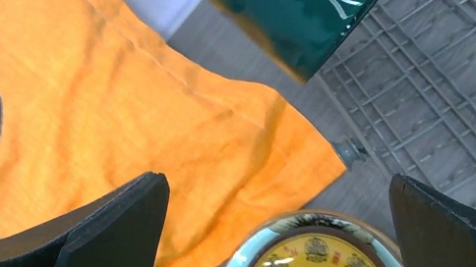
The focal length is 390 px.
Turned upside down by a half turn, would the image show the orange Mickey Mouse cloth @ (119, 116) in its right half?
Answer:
yes
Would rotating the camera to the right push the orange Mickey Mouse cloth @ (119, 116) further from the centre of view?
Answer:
yes
